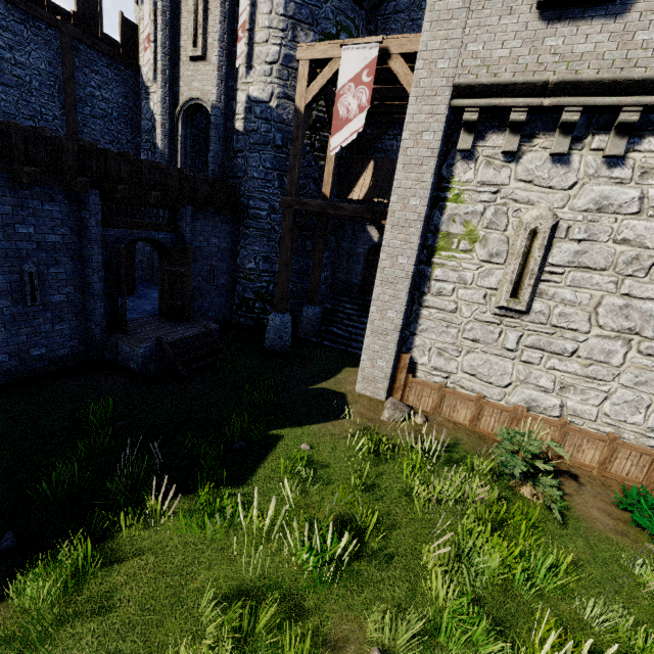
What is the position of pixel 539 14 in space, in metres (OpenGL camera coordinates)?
(4.35, 6.41, -6.71)

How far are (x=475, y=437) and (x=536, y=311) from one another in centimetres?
363

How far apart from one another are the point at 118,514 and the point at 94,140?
1618cm

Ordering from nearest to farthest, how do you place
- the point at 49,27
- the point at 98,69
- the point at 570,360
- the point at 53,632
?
the point at 53,632 → the point at 570,360 → the point at 49,27 → the point at 98,69

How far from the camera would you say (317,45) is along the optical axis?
962 centimetres

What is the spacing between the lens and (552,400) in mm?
8398

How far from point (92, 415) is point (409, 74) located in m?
11.6

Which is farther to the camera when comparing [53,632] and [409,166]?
[409,166]

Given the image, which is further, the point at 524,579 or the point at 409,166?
the point at 409,166

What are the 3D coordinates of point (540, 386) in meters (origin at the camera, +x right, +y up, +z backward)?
(5.51, -1.55, -8.45)

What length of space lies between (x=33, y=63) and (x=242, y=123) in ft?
25.5

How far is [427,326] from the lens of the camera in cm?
935

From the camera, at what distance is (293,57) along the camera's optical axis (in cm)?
1208

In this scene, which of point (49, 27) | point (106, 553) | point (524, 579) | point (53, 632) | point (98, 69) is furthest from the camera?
point (98, 69)

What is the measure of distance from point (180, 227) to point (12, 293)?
503 cm

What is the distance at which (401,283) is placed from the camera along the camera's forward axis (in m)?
8.93

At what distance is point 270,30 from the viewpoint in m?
11.7

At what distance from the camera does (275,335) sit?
39.4 ft

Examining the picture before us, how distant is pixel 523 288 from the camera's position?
8086mm

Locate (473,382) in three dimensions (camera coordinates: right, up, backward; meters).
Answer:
(4.09, -1.55, -9.12)

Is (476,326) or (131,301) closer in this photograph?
(476,326)

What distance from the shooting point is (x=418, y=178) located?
27.0ft

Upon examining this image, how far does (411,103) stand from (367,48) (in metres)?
2.51
